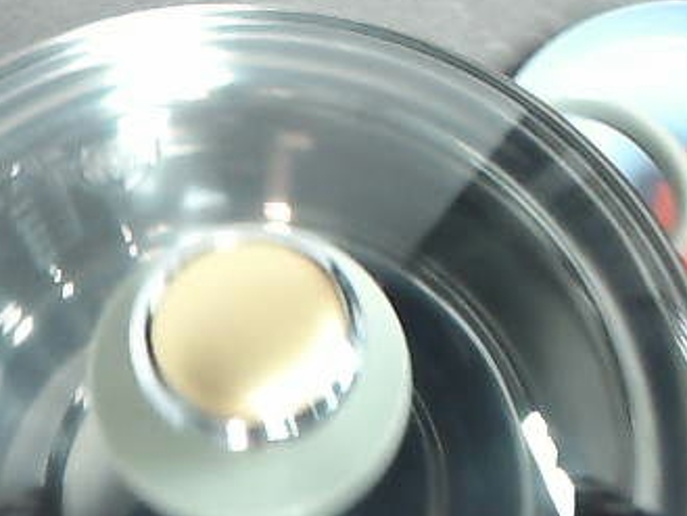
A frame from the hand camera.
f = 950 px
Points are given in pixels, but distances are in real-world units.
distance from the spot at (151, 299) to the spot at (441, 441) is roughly 11.6 cm
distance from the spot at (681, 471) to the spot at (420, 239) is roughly 9.8 cm
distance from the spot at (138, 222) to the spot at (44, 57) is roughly 5.5 cm
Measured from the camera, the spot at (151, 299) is 18.5 cm away.
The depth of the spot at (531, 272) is 27.8 cm.
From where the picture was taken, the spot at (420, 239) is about 28.7 cm away.
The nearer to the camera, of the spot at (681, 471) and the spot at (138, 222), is the spot at (681, 471).
